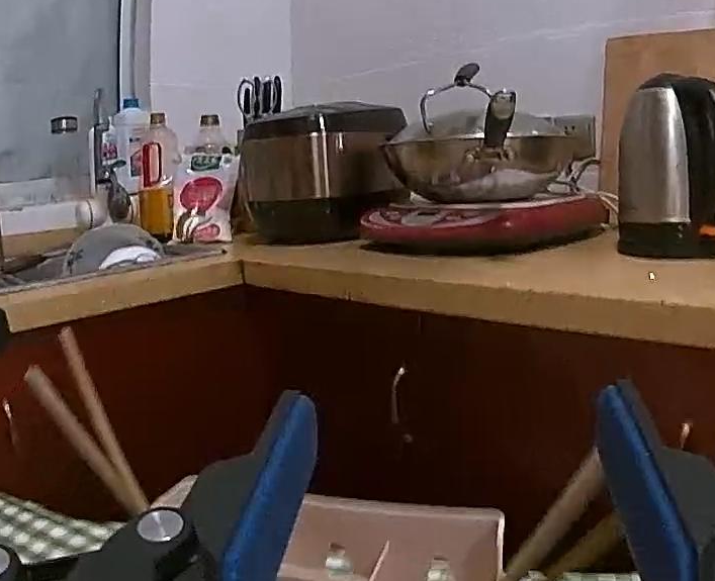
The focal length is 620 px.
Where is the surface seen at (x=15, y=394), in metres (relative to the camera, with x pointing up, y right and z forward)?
(-0.143, -0.461, 0.733)

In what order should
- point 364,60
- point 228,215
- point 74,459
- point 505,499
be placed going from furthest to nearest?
point 364,60 → point 228,215 → point 74,459 → point 505,499

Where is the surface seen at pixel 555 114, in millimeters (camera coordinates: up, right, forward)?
(350, 389, 1155)

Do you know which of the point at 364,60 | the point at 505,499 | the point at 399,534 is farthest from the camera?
the point at 364,60

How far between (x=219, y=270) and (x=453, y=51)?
742 millimetres

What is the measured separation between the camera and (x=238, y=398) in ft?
3.304

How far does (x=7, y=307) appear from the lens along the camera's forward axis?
0.716m

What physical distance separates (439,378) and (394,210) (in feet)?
1.064

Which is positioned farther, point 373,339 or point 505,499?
point 373,339

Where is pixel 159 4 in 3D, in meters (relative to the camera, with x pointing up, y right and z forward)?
(0.706, -0.527, 1.405)

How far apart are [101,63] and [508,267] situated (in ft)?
4.298

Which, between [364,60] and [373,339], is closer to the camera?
[373,339]

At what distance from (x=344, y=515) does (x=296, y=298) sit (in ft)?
1.970

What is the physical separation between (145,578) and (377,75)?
1.513 meters

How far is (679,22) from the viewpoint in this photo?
0.935m

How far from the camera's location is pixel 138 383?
87.4 centimetres

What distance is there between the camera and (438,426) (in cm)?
75.1

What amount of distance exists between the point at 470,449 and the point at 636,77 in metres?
0.732

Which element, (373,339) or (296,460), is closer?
(296,460)

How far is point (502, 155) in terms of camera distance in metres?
0.835

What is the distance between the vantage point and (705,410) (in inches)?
19.99

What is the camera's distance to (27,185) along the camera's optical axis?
134.3 centimetres

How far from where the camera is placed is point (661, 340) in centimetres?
51.4
